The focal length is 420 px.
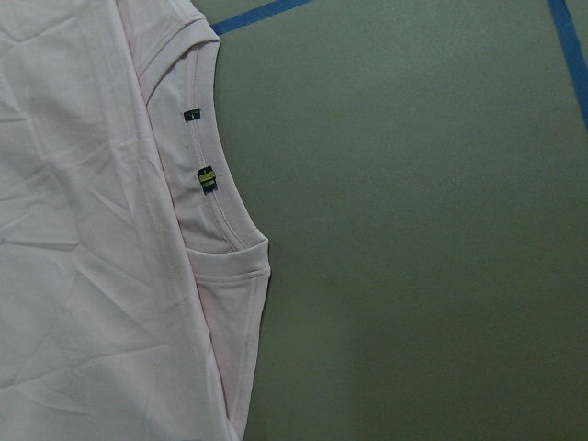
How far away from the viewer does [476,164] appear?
267 millimetres

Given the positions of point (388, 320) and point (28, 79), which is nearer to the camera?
point (388, 320)

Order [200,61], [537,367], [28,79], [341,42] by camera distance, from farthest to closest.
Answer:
[28,79]
[200,61]
[341,42]
[537,367]

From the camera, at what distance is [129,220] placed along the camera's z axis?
325mm

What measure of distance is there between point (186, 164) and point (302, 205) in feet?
0.310

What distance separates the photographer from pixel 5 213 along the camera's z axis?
1.164ft

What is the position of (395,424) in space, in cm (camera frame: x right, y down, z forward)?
(6.3, 13.0, 26.9)

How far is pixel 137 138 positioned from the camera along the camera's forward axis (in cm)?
32.8

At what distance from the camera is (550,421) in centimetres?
24.8

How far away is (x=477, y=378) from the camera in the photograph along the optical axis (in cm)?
25.9

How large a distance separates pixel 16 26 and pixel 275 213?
290 mm

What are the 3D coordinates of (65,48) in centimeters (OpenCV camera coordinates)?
(-19.0, -14.2, 35.1)

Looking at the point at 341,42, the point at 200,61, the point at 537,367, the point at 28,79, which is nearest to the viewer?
the point at 537,367

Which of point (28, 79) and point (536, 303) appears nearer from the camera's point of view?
point (536, 303)

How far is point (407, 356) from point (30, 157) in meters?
0.332

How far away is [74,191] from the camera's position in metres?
0.339

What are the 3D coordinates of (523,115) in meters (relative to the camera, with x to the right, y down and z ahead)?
(0.141, -0.064, 0.261)

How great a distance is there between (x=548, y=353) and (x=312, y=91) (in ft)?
0.729

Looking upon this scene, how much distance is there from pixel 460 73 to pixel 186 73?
7.70 inches

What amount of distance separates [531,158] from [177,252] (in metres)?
0.245

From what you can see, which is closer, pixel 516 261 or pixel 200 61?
pixel 516 261

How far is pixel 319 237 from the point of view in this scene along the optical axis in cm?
28.9

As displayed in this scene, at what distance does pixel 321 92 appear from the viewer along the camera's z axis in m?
0.295
